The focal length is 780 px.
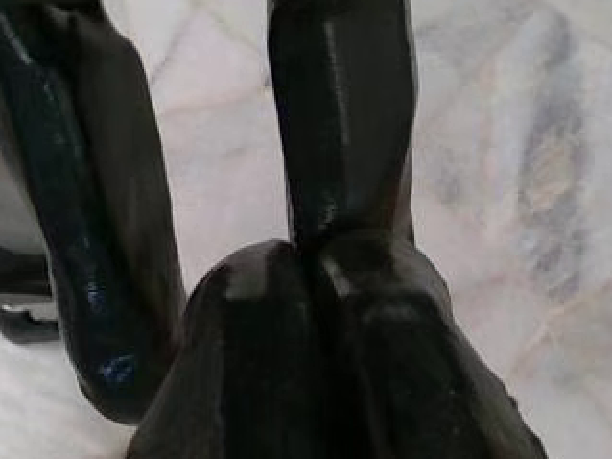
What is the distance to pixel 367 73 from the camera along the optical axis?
105 mm

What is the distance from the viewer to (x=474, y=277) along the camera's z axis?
0.803 m

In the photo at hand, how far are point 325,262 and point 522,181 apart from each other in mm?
802

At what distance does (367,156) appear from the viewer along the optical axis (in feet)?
0.339

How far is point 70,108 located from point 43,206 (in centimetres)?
1.4

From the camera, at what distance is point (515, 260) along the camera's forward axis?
813 mm

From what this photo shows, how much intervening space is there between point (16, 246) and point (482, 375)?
0.331 meters

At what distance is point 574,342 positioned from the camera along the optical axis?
787 millimetres

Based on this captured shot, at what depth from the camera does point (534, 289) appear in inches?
31.65

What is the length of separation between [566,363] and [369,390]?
769 millimetres

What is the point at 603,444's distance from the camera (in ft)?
2.478

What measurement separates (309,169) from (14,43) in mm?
47

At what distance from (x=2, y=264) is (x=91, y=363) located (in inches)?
11.57

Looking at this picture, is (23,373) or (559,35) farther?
(559,35)

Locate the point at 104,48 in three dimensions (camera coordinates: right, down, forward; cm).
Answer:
(-3.1, -2.8, 11.9)

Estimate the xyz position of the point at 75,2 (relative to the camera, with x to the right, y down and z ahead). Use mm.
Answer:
(-36, -36, 120)

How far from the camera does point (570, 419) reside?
760 mm

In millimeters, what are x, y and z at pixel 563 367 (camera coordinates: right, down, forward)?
(257, 138, 777)

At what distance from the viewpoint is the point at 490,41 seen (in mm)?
913
